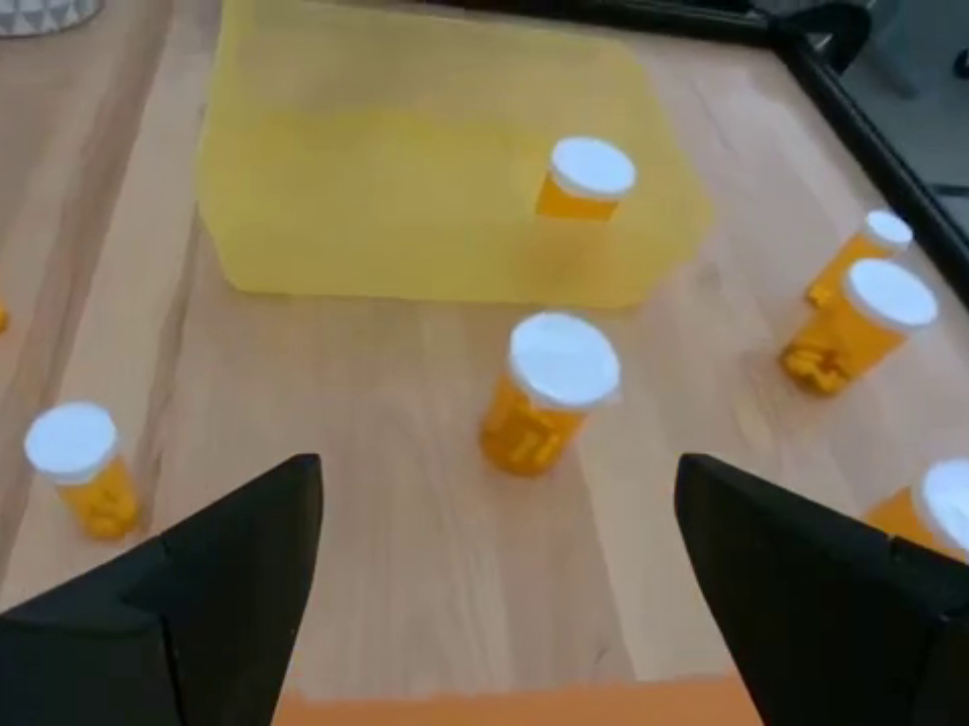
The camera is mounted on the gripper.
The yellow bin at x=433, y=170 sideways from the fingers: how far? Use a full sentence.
Laterally, the yellow bin at x=433, y=170 lies away from the gripper tips by 0.013 metres left.
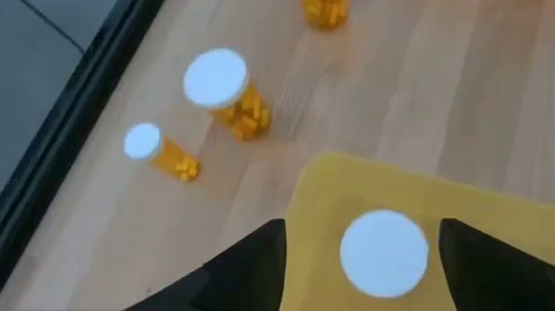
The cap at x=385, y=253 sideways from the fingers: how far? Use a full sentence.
Laterally, the cap at x=385, y=253 lies away from the gripper tips by 0.017 metres right.
